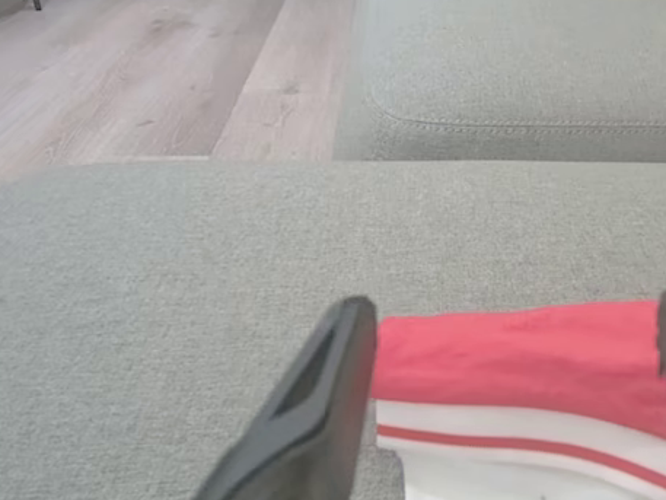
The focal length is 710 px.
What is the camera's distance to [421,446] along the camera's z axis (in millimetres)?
226

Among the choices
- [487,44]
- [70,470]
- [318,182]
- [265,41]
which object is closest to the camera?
[70,470]

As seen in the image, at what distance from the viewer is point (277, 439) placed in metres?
0.08

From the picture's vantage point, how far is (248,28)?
202.6 centimetres

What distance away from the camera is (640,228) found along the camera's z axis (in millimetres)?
353

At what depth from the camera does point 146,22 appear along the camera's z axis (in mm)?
2067

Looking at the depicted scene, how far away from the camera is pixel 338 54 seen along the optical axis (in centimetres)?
183.8

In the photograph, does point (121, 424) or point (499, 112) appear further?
point (499, 112)

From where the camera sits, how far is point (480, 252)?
34.5cm

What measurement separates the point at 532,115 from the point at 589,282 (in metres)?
0.32

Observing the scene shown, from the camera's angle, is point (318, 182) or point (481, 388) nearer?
point (481, 388)

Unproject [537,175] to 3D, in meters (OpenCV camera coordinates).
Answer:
(0.127, -0.047, 0.433)

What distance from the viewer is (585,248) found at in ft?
1.12

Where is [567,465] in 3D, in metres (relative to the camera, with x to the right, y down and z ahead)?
(0.071, 0.067, 0.208)

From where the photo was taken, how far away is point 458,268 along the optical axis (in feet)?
1.10

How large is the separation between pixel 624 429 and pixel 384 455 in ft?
0.28

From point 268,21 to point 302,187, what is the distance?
5.744ft

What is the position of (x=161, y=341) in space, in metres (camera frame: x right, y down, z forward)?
(-0.068, 0.038, 0.315)

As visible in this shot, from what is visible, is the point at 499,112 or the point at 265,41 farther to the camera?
the point at 265,41

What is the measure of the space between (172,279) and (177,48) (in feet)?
5.32

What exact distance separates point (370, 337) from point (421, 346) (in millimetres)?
131

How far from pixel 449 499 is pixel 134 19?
81.42 inches

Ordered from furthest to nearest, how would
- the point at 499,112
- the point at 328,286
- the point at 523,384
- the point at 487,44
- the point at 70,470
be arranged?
the point at 487,44 → the point at 499,112 → the point at 328,286 → the point at 70,470 → the point at 523,384
